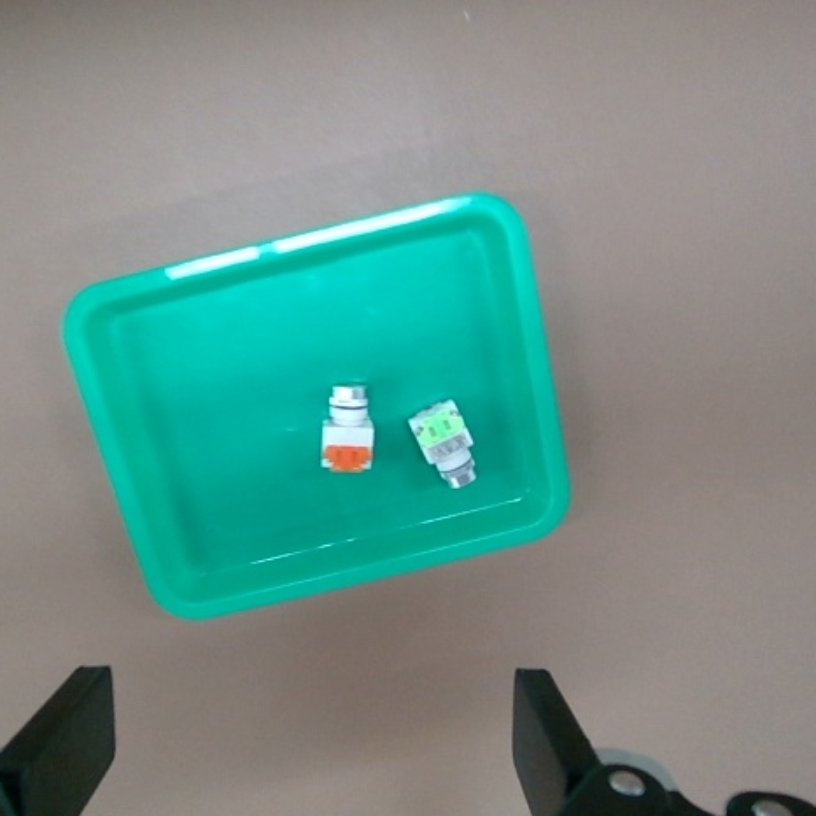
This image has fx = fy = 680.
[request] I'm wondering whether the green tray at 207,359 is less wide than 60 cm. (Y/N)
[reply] Y
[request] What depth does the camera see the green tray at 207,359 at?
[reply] 50.5 cm
